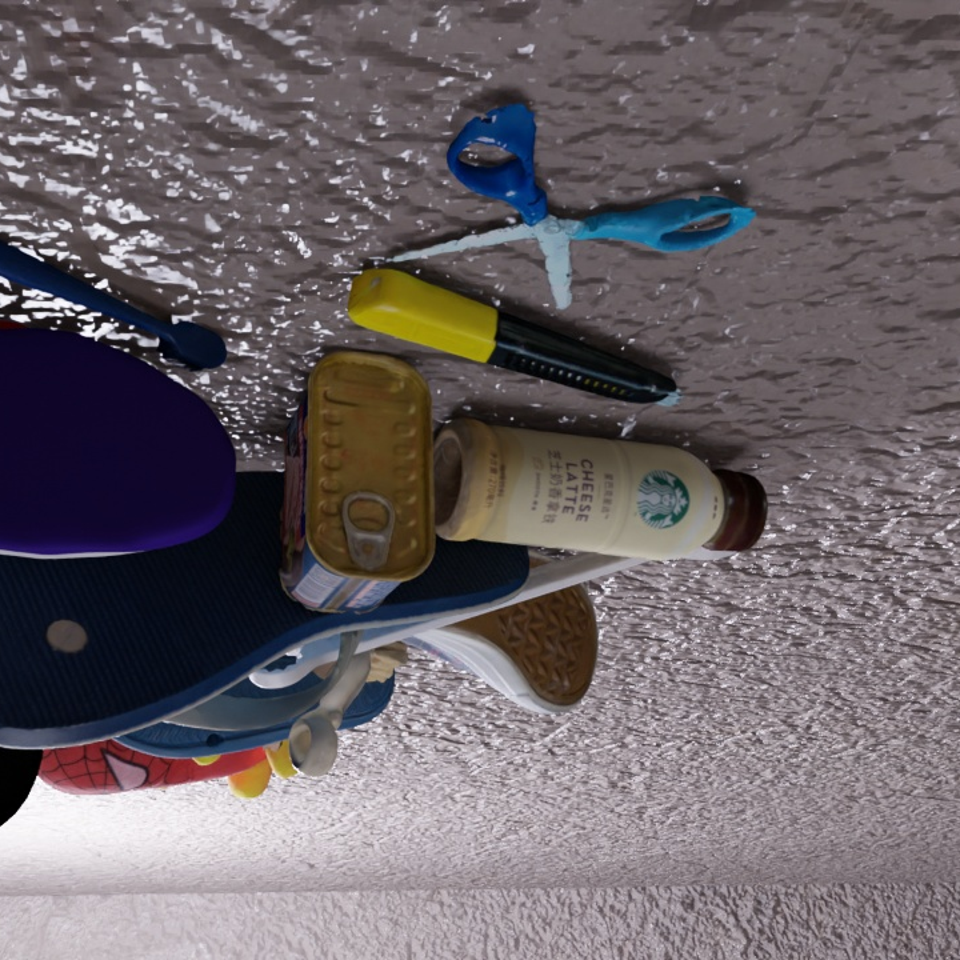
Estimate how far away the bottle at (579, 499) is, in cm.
58.2
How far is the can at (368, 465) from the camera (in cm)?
51.6
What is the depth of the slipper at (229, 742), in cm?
79.6
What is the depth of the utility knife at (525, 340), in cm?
49.4
